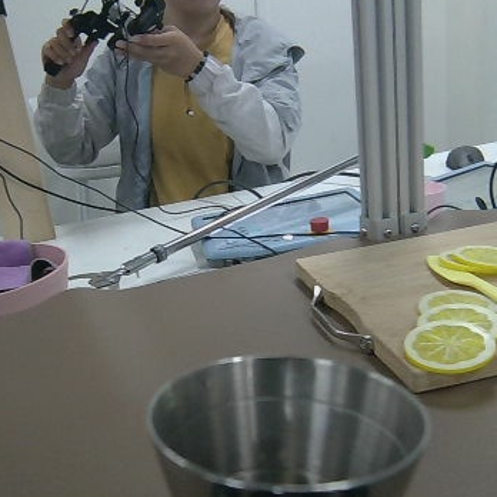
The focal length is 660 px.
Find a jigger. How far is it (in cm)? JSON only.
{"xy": [290, 454], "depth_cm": 13.3}
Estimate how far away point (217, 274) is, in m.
0.68
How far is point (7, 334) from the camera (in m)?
0.61
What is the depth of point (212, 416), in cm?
13.1
